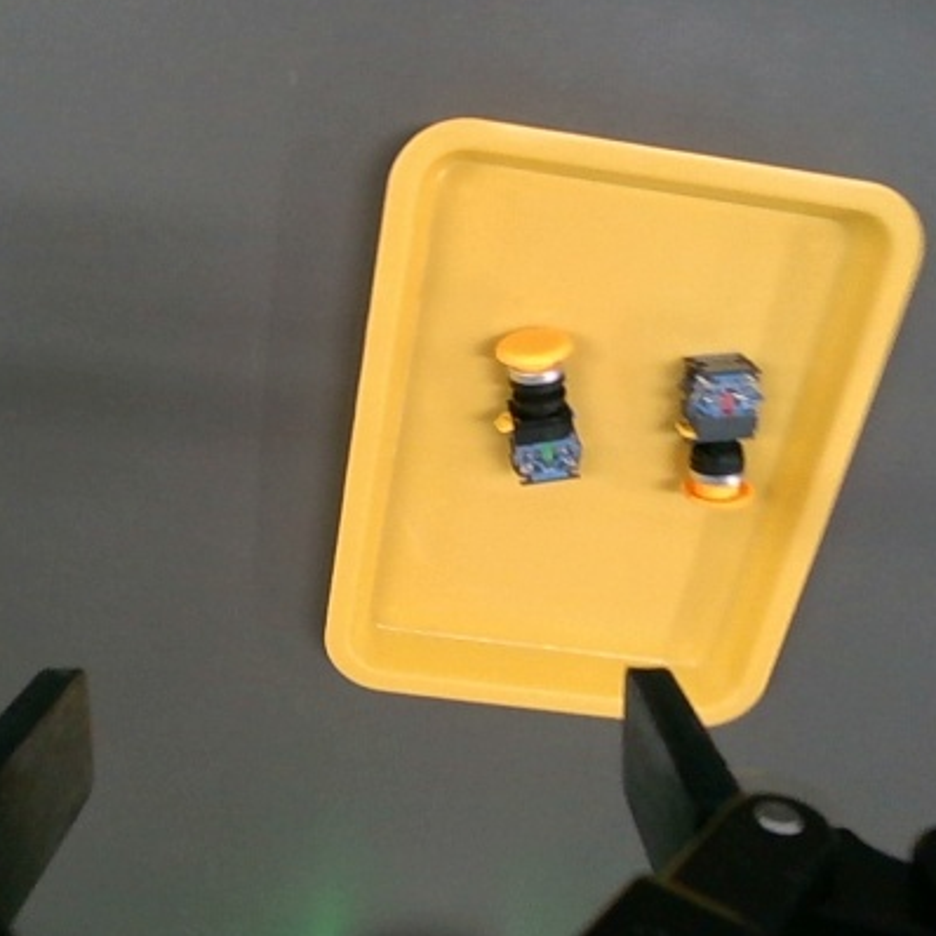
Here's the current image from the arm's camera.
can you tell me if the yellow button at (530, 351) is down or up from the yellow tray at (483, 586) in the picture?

up

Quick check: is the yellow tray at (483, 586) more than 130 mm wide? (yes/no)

yes

